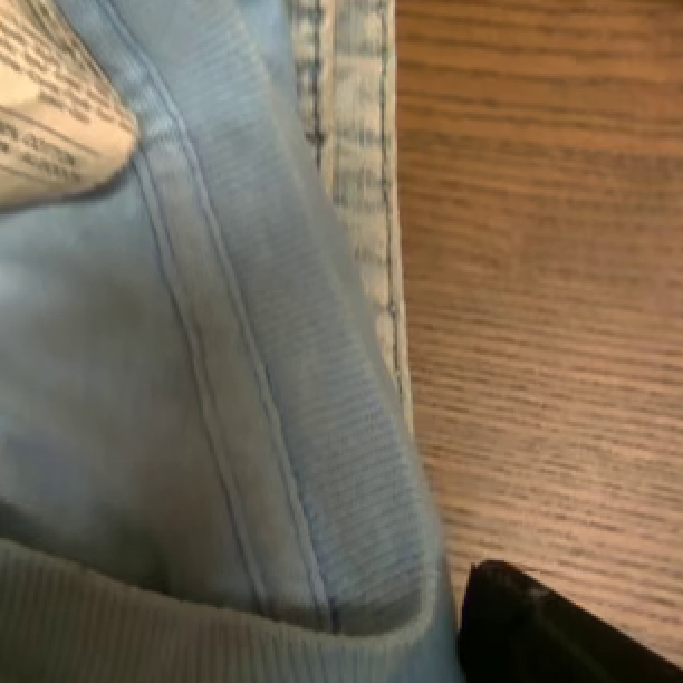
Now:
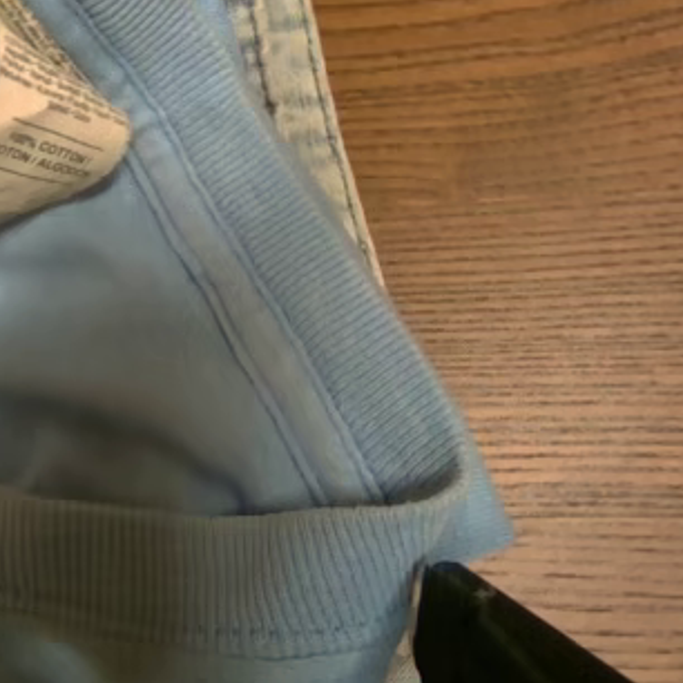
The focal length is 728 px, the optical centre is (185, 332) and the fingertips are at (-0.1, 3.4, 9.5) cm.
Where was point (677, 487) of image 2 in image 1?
out of view
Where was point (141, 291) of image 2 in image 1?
[119, 317]
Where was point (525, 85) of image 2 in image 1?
[621, 166]
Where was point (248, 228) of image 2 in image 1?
[252, 273]
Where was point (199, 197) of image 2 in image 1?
[206, 226]
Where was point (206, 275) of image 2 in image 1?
[193, 315]
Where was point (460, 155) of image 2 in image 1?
[532, 227]
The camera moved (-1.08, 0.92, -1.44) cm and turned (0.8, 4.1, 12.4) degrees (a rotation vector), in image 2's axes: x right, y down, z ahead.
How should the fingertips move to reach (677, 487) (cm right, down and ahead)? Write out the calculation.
Same point in image 1: out of view, so can't triangulate
Depth by eye ~ 19.4 cm
Right of the camera ~ 13.3 cm
Down from the camera ~ 4.2 cm
Offset = (right, down, depth) - fingertips = (13.3, 4.2, 19.4) - (-0.1, 3.4, 9.5) = (13.4, 0.8, 9.9) cm
Between the fingers? no
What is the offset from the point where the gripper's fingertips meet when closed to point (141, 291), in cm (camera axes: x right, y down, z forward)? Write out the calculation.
Same point in image 1: (119, 317)
Lens distortion: small
With the camera's turn undone = (119, 317) rotated by (-0.8, -4.1, -12.4) degrees = (66, 347)
Disparity in x = 66 - 141 = -75 px
Pixels from centre = 66 - 185 = -119 px
Depth = (focal length * move right - pixels from centre * move ahead) / disparity = (728 * (-1.08) - (-119) * (-1.44)) / (-75) = (-786.24 - 171.36) / (-75) = -957.6 / (-75) = 12.8 cm
Right of the camera = (x - centre x) * depth / focal length = (141 - 185) * 12.8 / 728 = -0.8 cm
Down from the camera = (y - centre y) * depth / focal length = (291 - 332) * 12.8 / 728 = -0.7 cm
Offset = (right, down, depth) - fingertips = (-0.8, -0.7, 12.8) - (-0.1, 3.4, 9.5) = (-0.7, -4.1, 3.3) cm
Between the fingers? no
